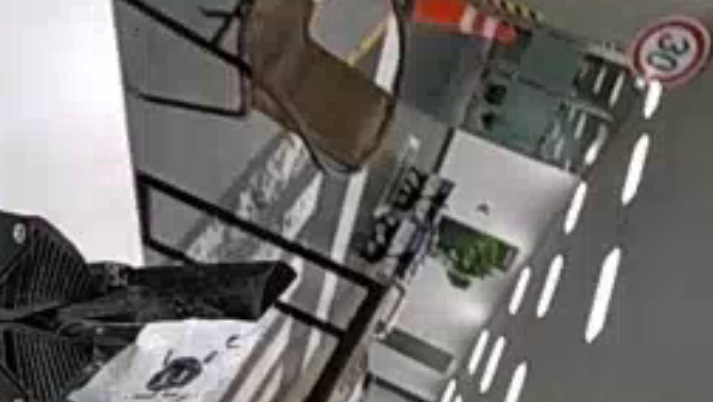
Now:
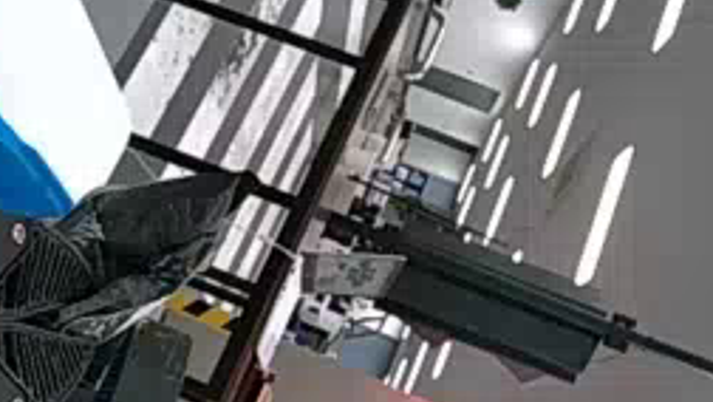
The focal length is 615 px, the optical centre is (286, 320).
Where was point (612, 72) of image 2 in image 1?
[553, 352]
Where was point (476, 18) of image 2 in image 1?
[433, 292]
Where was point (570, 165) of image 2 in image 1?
out of view
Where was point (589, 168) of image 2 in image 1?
out of view
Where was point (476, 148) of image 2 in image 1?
out of view
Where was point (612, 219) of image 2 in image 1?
out of view
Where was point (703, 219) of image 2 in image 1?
out of view
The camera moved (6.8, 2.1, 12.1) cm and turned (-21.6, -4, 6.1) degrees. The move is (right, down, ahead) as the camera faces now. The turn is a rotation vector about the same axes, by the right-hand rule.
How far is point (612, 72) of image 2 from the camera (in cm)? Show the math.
In image 1: (553, 352)
Lens distortion: small
Corrected for the turn = (553, 352) rotated by (21.6, 4, -6.1) degrees = (614, 75)
Parallax in y = 75 − 72 = 3 px, too small to triangulate
Depth ≈ 638.9 cm
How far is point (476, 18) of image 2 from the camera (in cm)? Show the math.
In image 1: (433, 292)
Lens distortion: small
Corrected for the turn = (433, 292) rotated by (21.6, 4, -6.1) degrees = (479, 20)
Parallax in x = 479 − 476 = 3 px, too small to triangulate
Depth ≈ 896.7 cm
